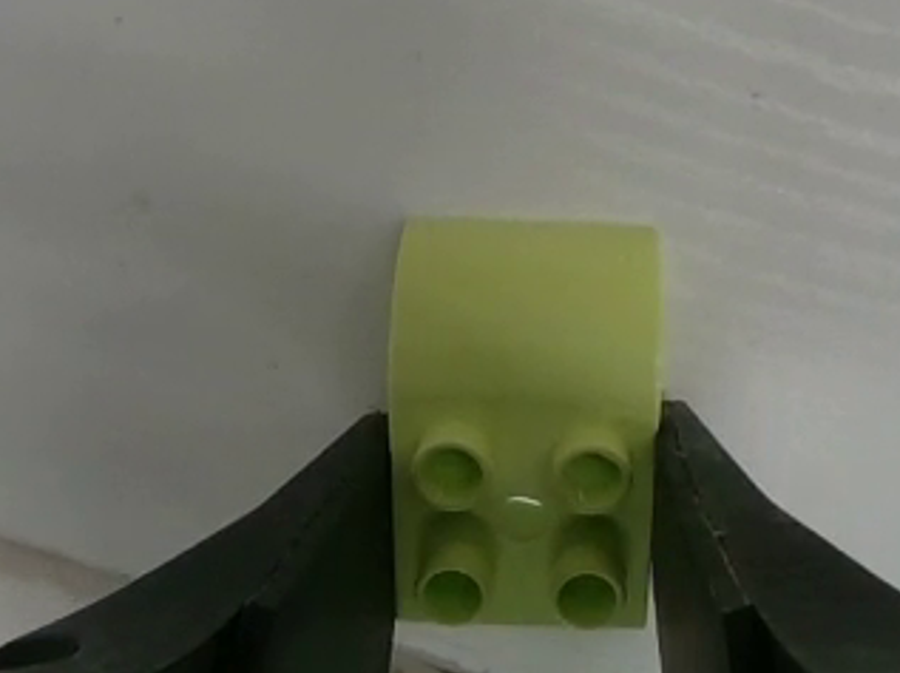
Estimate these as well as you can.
For my lab report, what is the width of the lime-green studded plastic brick at [526, 322]?
(A) 3.1cm (B) 1.1cm (C) 1.8cm
(A) 3.1cm
Longest visible extent of the lime-green studded plastic brick at [526, 322]?
(A) 0.7cm (B) 1.4cm (C) 2.6cm (D) 4.9cm
(D) 4.9cm
